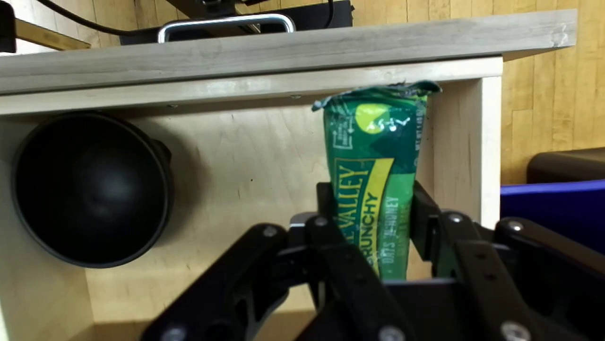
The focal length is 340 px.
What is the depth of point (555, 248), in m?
0.108
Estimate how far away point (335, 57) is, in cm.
19.8
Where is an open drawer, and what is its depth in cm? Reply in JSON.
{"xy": [246, 189], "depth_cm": 32.4}
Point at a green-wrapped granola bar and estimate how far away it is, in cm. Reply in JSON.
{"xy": [373, 184], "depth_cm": 14.2}
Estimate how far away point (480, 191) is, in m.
0.229
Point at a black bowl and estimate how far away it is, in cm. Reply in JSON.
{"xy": [90, 189], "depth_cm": 30.9}
